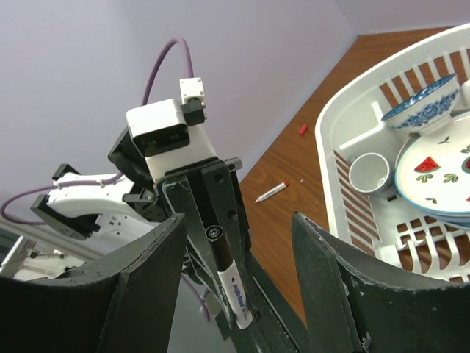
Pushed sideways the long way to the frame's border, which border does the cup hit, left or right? Left.
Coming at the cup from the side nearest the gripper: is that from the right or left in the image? Left.
